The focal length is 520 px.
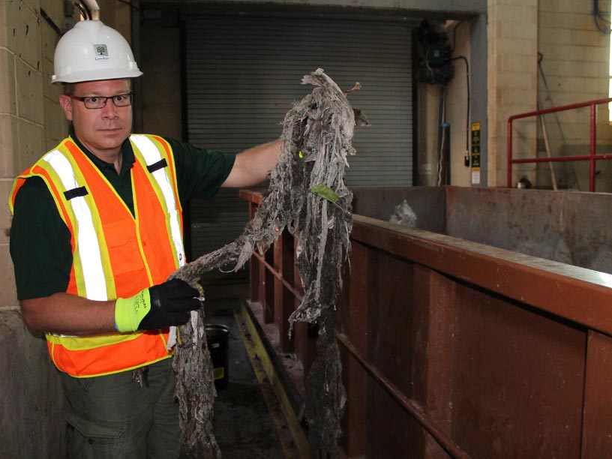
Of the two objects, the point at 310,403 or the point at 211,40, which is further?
the point at 211,40

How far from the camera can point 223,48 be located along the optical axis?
8396mm

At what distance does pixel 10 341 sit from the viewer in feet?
7.66

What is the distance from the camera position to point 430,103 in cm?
933

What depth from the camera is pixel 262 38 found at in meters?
8.51

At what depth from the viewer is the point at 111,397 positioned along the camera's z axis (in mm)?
2057

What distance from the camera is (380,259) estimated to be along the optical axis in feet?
8.04

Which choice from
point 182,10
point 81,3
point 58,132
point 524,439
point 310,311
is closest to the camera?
point 524,439

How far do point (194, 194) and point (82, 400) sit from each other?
1.01 meters

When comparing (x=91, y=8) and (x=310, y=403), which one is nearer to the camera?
(x=310, y=403)

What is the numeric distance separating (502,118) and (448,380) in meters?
6.45

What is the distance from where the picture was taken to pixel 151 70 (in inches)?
328

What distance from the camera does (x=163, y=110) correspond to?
8413 mm

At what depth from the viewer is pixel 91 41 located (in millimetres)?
2041

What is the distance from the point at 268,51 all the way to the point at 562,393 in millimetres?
8051

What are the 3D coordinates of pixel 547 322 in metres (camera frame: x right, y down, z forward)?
(0.64, 0.25, 1.38)

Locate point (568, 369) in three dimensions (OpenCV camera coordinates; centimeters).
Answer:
(66, 35, 131)

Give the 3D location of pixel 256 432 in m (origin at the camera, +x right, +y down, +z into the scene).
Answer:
(-0.36, 1.50, 3.83)

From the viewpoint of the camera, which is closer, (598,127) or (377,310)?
(377,310)

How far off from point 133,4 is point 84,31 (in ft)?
16.8

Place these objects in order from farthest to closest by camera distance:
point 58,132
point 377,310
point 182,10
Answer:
point 182,10, point 58,132, point 377,310

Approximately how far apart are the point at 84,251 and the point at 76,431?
0.78 m

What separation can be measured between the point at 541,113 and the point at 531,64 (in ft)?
5.45
